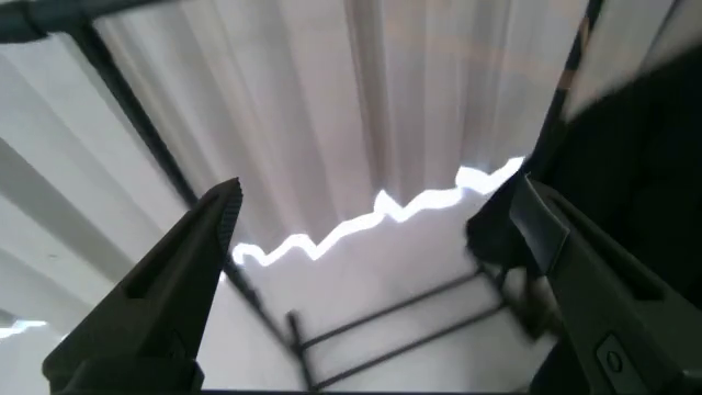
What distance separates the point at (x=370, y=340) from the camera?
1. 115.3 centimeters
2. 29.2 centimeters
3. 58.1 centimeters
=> 1. 115.3 centimeters
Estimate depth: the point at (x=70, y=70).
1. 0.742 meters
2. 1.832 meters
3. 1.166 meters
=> 1. 0.742 meters
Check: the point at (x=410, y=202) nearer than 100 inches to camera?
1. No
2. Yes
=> 2. Yes
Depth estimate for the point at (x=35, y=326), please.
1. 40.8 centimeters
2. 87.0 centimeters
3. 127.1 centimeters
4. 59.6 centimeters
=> 3. 127.1 centimeters
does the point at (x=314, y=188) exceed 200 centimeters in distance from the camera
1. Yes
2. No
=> 2. No
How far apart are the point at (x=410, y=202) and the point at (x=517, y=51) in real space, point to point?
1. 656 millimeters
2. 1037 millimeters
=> 1. 656 millimeters
